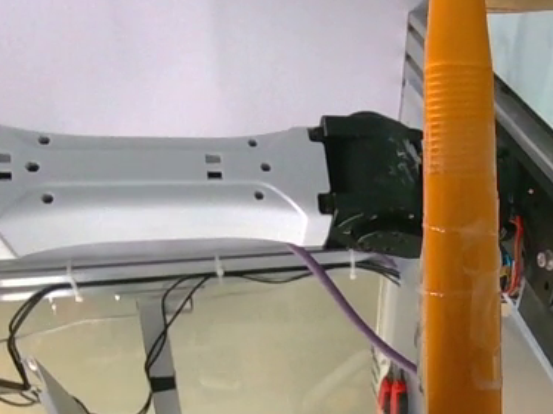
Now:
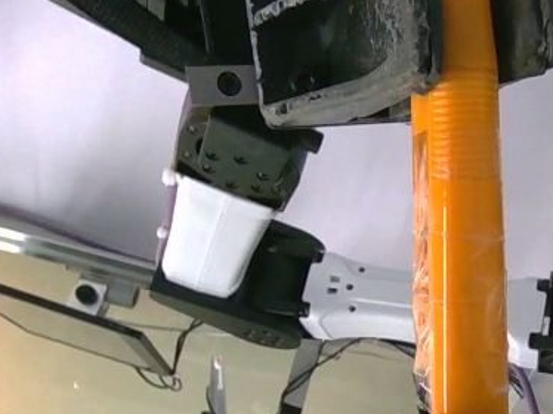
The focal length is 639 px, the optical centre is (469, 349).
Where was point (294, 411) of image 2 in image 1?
[166, 382]
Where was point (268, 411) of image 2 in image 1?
[139, 392]
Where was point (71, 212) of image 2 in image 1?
out of view
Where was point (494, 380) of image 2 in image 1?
moved
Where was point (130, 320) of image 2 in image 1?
out of view
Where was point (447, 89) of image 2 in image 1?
moved
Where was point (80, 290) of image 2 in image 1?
out of view
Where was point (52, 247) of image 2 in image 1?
out of view
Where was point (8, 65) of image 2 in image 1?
out of view
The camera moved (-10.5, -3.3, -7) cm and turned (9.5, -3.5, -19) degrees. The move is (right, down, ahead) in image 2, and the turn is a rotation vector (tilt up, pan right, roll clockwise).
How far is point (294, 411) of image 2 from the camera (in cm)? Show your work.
Same point in image 1: (166, 382)
Lens distortion: small
Without the rotation = (166, 382) rotated by (-9.5, 3.5, 19) degrees = (198, 392)
Shift in x = 198 - 294 = -96 px
Pixels from centre = 198 - 469 = -271 px
Depth = (focal length · move right - pixels from centre · move ahead) / shift = (639 · (-10.5) - (-271) · (-7)) / (-96) = (-6709.5 - 1897) / (-96) = -8606.5 / (-96) = 89.7 cm
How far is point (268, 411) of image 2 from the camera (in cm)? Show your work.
Same point in image 1: (139, 392)
Lens distortion: small
Without the rotation = (139, 392) rotated by (-9.5, 3.5, 19) degrees = (170, 393)
Shift in x = 170 - 268 = -98 px
Pixels from centre = 170 - 469 = -299 px
Depth = (focal length · move right - pixels from centre · move ahead) / shift = (639 · (-10.5) - (-299) · (-7)) / (-98) = (-6709.5 - 2093) / (-98) = -8802.5 / (-98) = 89.8 cm
